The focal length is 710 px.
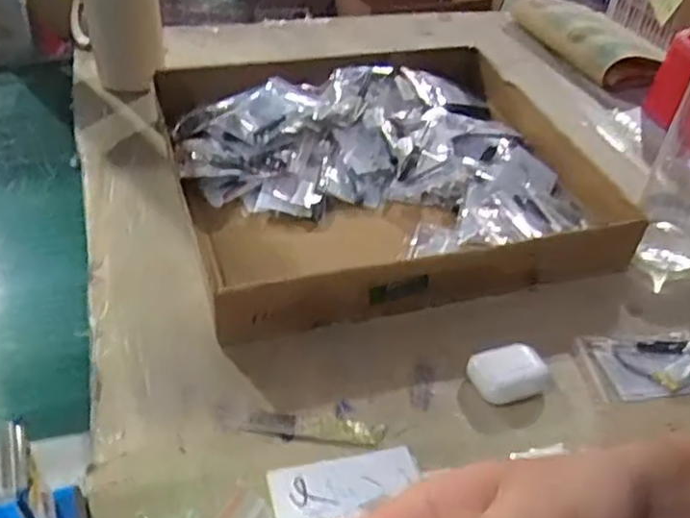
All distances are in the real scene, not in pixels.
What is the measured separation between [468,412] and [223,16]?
1.622 m

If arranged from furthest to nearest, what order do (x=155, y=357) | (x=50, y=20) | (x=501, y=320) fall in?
(x=50, y=20) > (x=501, y=320) > (x=155, y=357)

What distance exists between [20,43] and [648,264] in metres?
0.801

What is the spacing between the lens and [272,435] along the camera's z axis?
0.500 meters

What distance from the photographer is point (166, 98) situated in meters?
0.779

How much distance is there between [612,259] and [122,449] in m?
0.441

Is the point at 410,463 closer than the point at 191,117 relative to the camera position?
Yes

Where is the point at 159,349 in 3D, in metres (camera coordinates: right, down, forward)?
(-0.145, 0.071, 0.552)

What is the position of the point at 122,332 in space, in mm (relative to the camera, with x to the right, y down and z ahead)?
(-177, 58, 562)

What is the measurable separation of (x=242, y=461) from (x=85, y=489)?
0.102m

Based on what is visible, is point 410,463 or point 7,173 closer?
point 410,463

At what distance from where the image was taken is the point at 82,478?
0.458 m

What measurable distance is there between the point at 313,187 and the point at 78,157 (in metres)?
0.258

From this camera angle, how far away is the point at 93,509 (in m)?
0.444

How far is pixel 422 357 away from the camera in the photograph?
58.4 centimetres

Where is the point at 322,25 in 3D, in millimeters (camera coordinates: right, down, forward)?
(-31, -327, 998)

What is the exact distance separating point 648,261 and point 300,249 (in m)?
0.331

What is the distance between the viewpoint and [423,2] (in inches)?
85.02

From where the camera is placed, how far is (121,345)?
0.553 metres

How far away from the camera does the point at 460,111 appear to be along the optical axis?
81.2 cm

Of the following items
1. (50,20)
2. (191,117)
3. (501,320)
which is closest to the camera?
(501,320)

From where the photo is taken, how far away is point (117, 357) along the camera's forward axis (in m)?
0.546

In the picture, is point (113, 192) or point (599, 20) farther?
point (599, 20)
